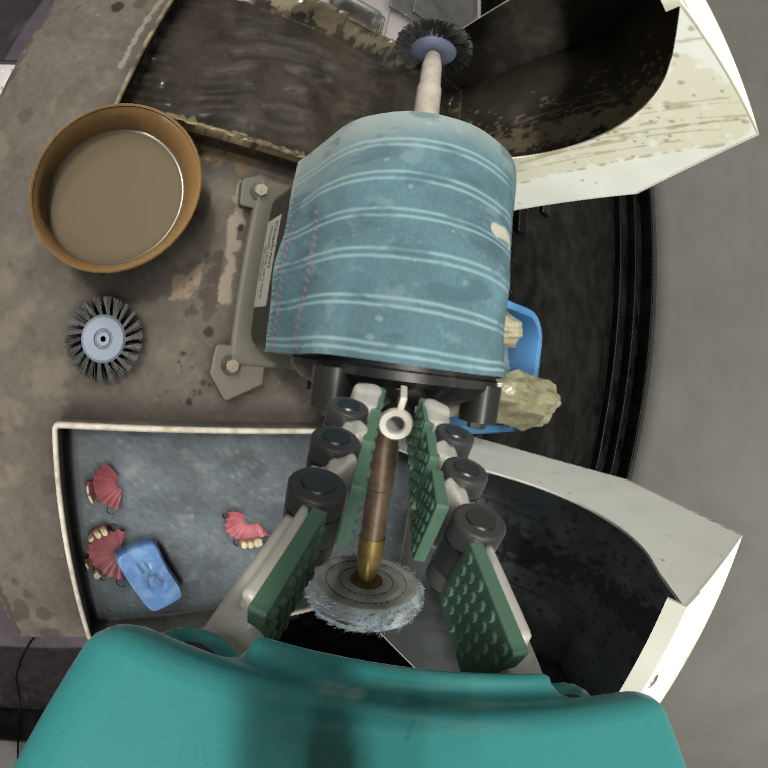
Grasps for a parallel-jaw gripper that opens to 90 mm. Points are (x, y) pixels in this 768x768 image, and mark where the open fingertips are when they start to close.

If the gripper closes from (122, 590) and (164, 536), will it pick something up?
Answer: Yes

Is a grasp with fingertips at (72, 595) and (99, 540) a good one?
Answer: No

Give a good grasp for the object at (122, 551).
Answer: [[118, 594], [163, 527]]

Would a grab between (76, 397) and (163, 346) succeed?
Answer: No

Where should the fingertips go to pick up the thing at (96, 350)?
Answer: [[56, 360], [151, 315]]

